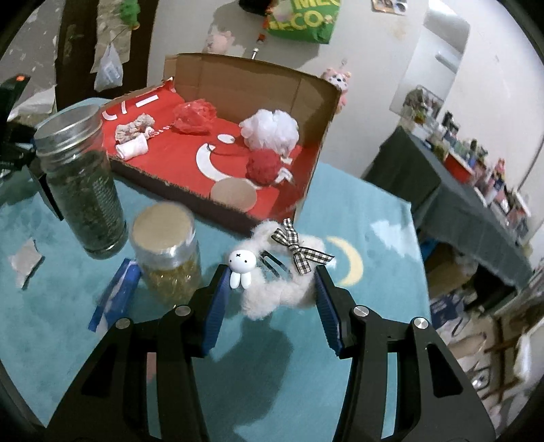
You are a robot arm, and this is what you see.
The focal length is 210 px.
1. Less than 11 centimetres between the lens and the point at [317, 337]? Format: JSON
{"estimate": false}
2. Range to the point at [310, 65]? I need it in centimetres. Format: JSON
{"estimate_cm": 91.8}
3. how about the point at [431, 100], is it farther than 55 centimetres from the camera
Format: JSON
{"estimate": true}
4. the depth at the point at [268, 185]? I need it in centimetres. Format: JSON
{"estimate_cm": 27.3}
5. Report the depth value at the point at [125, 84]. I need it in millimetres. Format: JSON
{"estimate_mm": 1027}
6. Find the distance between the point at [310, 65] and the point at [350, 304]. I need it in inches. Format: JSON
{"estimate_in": 48.2}
